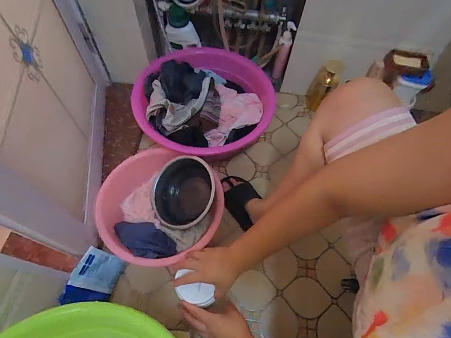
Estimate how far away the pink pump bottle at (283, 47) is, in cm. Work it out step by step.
Endpoints: (292, 21), (273, 80)
True span ≈ 22.9 cm
Span in the image = √((292 − 273)² + (80 − 21)²) = 62 px
Focal length ≈ 260 px
Distance from the camera = focal length × true span ÷ span in the image = 260 × 22.9 ÷ 62 = 96.0 cm
